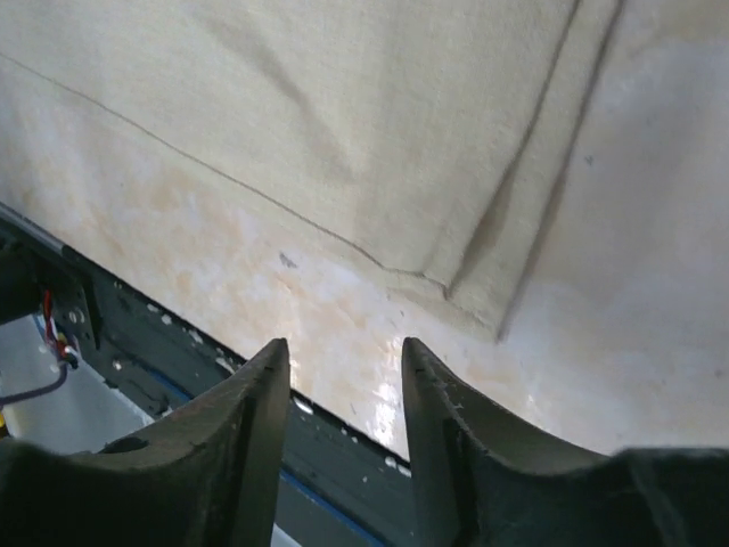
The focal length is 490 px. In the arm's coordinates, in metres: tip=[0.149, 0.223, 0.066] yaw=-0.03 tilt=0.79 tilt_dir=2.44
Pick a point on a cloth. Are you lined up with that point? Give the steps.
Cloth: pixel (374, 114)
Where the gripper would land if it went straight down: (438, 285)
Gap right in the picture: about -0.030 m
Gap up in the picture: about 0.061 m
Picture right, in the arm's axes = (cos(yaw), sin(yaw)) = (cos(-0.03), sin(-0.03)) = (1.000, -0.030)
Picture up, in the arm's axes = (-sin(yaw), cos(yaw)) = (0.030, 1.000)
Move = gap right * picture right + gap up * picture up = -0.030 * (1.000, -0.030) + 0.061 * (0.030, 1.000) = (-0.028, 0.062) m
Target = tip + move = (0.149, 0.223) + (-0.028, 0.062) = (0.121, 0.285) m
Length of the move = sqrt((-0.028)^2 + 0.062^2) = 0.068 m
Lined up (within 0.02 m)? 0.068 >= 0.02, so no
